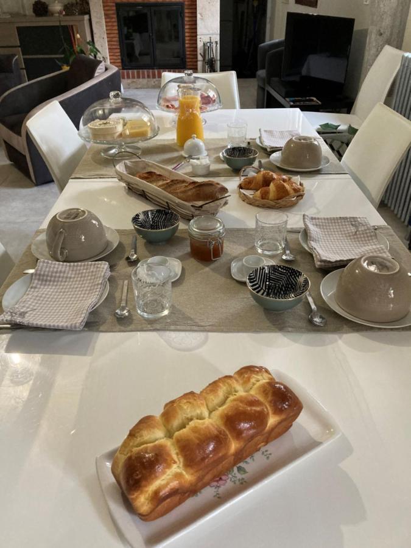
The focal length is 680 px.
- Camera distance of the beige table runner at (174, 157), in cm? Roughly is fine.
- 226 centimeters.
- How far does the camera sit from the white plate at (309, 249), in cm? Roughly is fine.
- 166 centimeters.
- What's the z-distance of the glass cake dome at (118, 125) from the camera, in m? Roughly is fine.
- 2.34 meters.
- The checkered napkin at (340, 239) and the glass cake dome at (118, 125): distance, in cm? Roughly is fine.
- 100 centimeters.
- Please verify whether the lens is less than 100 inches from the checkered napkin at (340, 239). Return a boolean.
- True
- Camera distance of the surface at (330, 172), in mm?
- 2118 millimeters.
